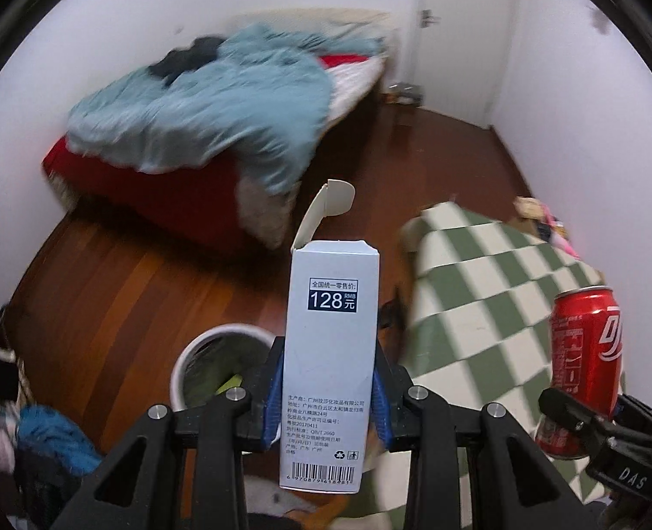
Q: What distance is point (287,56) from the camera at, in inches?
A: about 37.0 inches
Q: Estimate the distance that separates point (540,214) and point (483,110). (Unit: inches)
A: about 68.7 inches
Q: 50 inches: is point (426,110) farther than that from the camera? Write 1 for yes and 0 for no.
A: 1
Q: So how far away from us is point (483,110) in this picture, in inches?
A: about 75.9 inches
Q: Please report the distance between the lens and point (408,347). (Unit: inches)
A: about 13.2 inches
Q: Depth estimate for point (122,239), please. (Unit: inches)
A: about 39.1 inches
